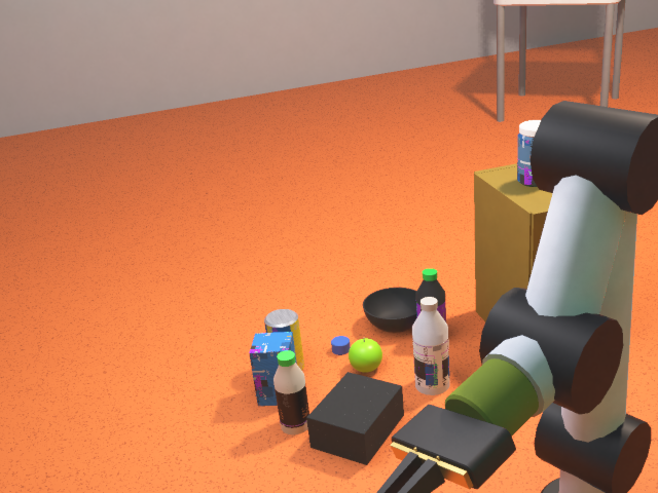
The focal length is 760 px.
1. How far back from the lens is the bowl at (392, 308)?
168 cm.
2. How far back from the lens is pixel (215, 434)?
137 cm.
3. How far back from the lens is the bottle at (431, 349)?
137 cm.
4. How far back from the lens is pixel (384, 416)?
129 cm.
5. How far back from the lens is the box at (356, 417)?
127 cm.
